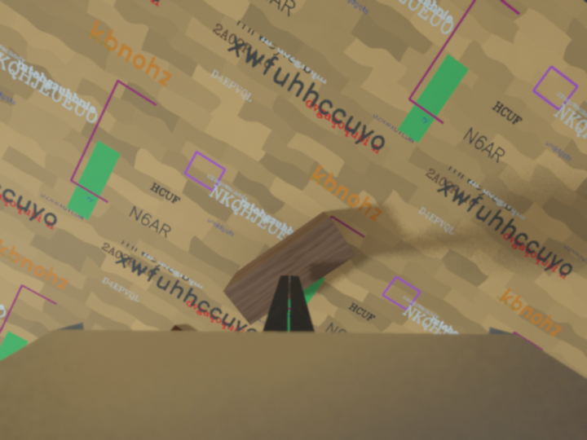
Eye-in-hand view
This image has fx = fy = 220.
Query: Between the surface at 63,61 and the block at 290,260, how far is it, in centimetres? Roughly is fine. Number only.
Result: 22
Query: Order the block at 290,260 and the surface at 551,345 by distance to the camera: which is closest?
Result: block at 290,260
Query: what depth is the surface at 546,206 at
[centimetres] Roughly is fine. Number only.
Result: 18
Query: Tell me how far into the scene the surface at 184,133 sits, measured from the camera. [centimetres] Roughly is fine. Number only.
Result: 17
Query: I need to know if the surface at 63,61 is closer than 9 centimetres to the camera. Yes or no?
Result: No
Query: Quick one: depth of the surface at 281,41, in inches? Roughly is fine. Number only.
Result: 6
